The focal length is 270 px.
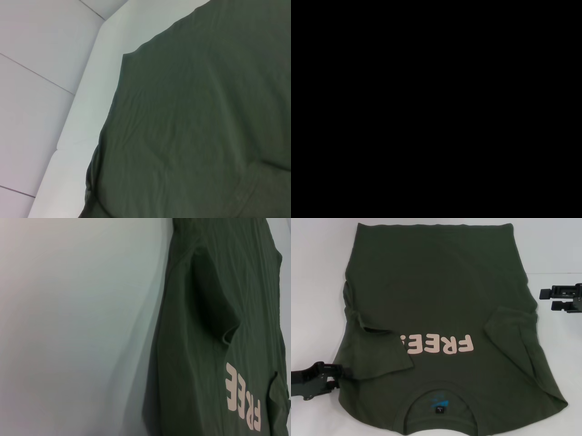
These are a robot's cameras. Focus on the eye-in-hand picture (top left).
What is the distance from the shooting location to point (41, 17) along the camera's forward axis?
3.367 feet

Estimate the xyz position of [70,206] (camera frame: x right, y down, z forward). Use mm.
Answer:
(-184, 230, 662)

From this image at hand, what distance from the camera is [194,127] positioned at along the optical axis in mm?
455

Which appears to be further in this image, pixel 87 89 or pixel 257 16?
pixel 87 89

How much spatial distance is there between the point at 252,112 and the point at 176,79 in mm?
212

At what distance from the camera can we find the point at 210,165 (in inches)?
15.54

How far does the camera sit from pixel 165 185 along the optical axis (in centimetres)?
44.8

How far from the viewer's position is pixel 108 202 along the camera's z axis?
545 mm

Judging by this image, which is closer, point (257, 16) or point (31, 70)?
point (257, 16)

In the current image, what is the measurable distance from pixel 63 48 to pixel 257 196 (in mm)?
927

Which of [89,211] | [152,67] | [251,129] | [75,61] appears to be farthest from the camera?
[75,61]

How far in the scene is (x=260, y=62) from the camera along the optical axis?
1.355 feet

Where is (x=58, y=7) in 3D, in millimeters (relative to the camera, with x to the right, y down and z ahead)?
(-346, -398, 1075)

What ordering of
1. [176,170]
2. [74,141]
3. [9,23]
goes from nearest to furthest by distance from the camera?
[176,170]
[74,141]
[9,23]

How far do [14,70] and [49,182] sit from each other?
0.393 metres

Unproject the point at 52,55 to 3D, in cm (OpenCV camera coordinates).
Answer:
(-35.4, -20.3, 102.7)

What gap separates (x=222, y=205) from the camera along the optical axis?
0.351 meters

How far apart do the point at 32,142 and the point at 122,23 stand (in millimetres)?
518

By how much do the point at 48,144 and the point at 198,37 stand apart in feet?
2.109

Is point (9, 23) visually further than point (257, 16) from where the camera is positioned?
Yes

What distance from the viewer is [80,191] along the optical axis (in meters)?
0.659

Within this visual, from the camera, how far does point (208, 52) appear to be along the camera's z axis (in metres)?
0.521

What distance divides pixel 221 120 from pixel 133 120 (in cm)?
24.8
